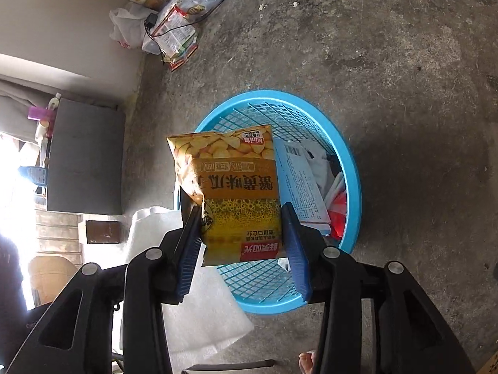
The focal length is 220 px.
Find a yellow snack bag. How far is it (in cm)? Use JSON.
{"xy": [227, 171], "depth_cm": 12.0}
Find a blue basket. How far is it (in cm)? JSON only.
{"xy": [261, 286], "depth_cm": 24.4}
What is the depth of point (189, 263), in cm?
8.2
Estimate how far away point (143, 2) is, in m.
0.869
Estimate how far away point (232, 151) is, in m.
0.128
